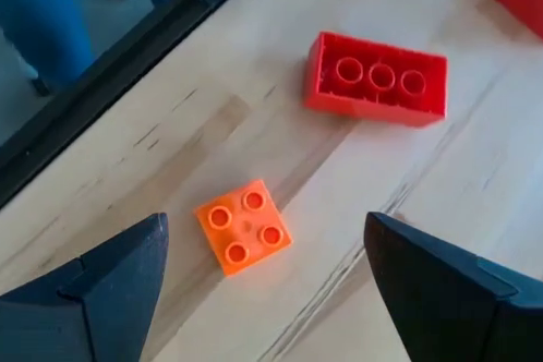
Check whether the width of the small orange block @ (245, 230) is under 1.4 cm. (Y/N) N
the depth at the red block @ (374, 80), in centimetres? Roughly 17.0 cm.
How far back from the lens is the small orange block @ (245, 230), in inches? Maybe 5.8 in.
